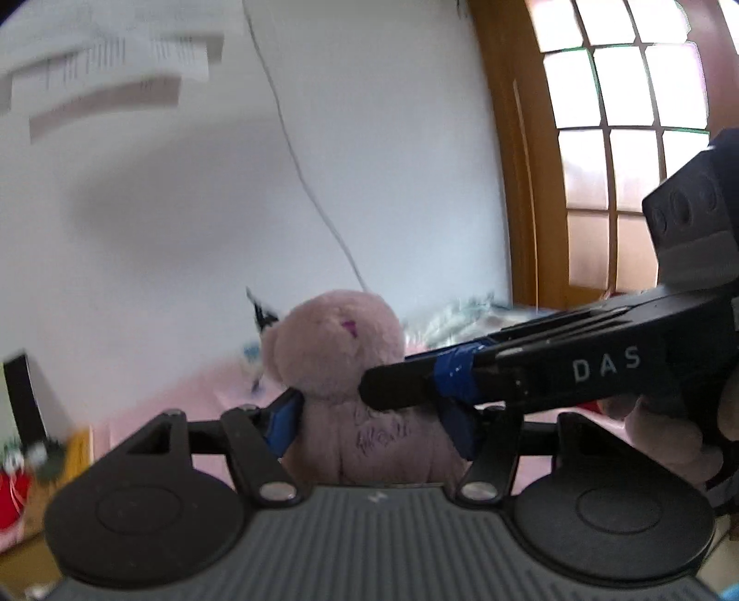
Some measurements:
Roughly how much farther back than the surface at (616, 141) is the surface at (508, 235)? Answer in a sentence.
Compared with the surface at (616, 141), the surface at (508, 235) is farther from the lens by 376 mm.
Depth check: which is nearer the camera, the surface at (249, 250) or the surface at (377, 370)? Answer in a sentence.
Measured from the camera, the closer of the surface at (249, 250) and the surface at (377, 370) is the surface at (377, 370).
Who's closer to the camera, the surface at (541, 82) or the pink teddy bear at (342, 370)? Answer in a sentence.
Of the pink teddy bear at (342, 370) and the surface at (541, 82), the one nearer the lens is the pink teddy bear at (342, 370).
